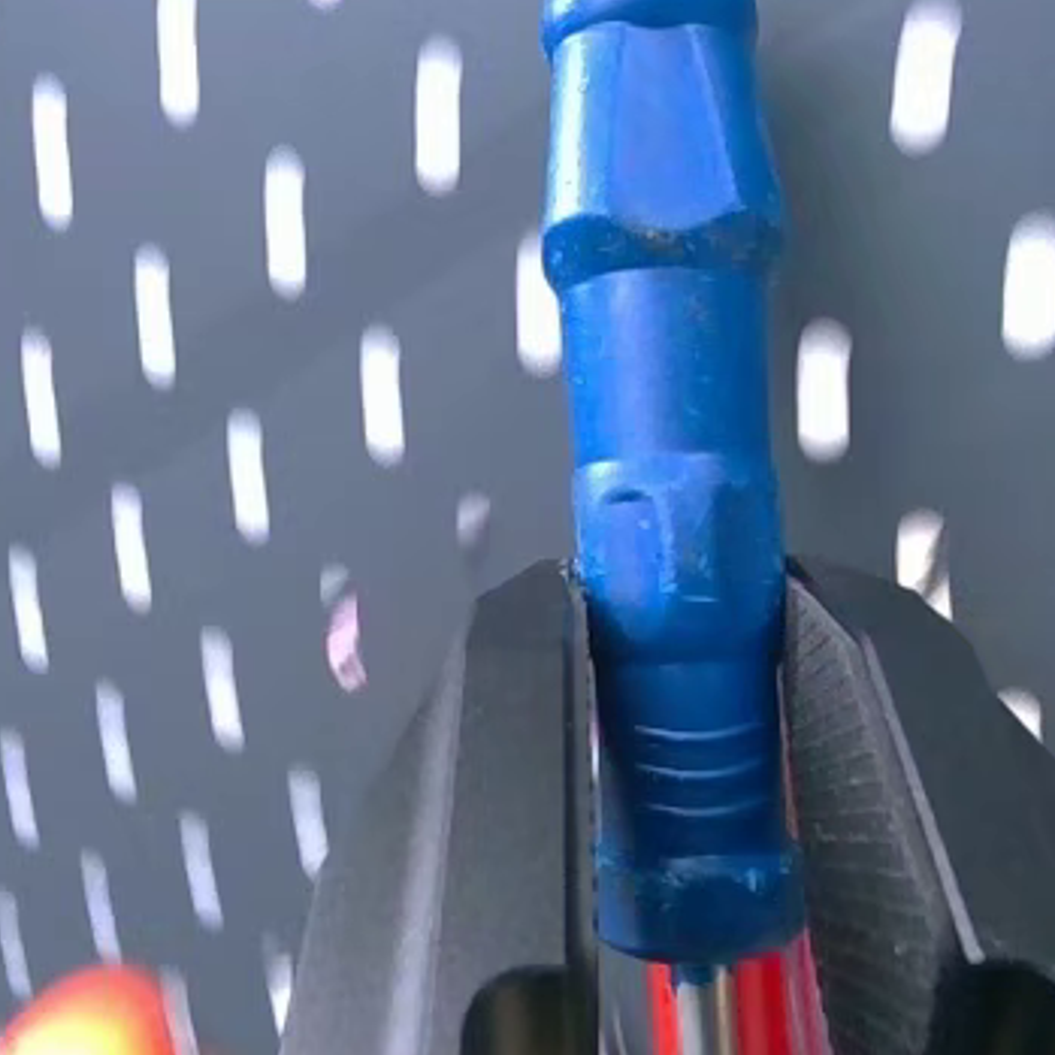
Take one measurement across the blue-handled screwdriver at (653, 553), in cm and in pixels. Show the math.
True size ≈ 1.6 cm
Edge pixels: (577, 555), (780, 550)
Size in the image = √((780 - 577)² + (555 - 550)²) = 203 px
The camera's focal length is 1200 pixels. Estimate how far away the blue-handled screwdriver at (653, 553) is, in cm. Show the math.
Distance from the camera = focal length × true size / size in the image = 1200 × 1.6 / 203 = 9.5 cm
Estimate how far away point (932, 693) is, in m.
0.07
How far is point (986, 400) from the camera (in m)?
0.12
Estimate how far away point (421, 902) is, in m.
0.06
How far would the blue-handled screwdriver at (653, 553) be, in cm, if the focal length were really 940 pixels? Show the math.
Distance from the camera = focal length × true size / size in the image = 940 × 1.6 / 203 = 7.4 cm
